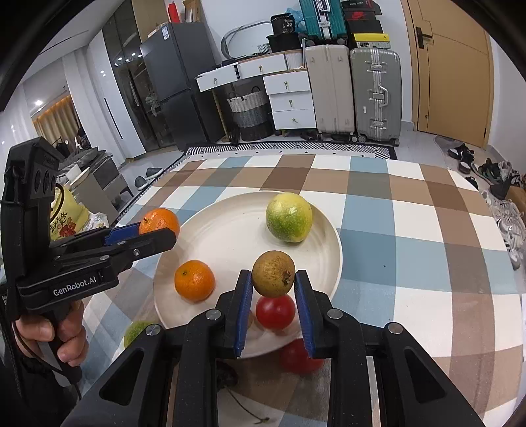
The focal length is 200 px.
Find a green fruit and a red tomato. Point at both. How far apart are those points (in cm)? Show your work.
Green fruit: pixel (289, 214), depth ≈ 21.2 cm
Red tomato: pixel (295, 359), depth ≈ 12.9 cm
Offset in the image plane ≈ 11.4 cm
Depth offset = 21.2 - 12.9 = 8.3 cm
Total distance = sqrt(offset in the image plane^2 + depth offset^2) = sqrt(11.4^2 + 8.3^2) = 14.1 cm
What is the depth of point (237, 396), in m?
0.131
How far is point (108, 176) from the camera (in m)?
1.376
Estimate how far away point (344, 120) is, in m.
1.415
